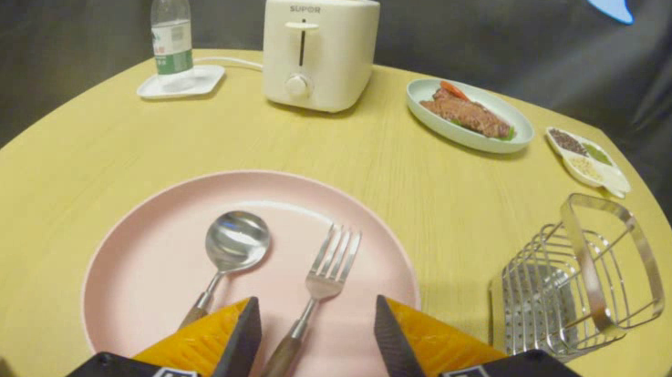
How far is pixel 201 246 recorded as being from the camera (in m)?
0.20

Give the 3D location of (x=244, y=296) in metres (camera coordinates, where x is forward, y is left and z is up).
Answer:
(0.175, 0.058, -0.080)

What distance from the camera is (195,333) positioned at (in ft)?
0.33

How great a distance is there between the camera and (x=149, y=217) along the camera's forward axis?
19.0cm

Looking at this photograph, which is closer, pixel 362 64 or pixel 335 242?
pixel 335 242

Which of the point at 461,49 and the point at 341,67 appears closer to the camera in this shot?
the point at 341,67

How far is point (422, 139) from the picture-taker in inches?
13.93

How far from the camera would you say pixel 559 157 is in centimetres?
36.7

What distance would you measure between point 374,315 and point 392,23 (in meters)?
0.66

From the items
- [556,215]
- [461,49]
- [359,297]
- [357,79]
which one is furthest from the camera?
[461,49]

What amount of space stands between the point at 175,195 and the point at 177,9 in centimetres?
33.6

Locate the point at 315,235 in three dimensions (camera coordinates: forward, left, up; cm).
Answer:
(21.9, 1.5, -4.0)

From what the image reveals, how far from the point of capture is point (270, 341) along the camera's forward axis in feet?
0.51

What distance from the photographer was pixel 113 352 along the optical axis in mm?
108

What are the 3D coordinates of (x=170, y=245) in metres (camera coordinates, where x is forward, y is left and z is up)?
(0.192, 0.121, -0.048)

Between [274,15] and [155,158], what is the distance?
0.759ft

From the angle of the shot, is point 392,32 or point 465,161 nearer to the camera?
point 465,161

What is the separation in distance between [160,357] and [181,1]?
47.4cm

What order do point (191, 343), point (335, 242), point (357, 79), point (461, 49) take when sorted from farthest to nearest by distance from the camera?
1. point (461, 49)
2. point (357, 79)
3. point (335, 242)
4. point (191, 343)

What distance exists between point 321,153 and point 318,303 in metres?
0.19

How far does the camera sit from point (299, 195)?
0.23 m

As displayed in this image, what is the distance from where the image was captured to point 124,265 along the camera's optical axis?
16.3 centimetres

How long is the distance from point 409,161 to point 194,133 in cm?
25.3
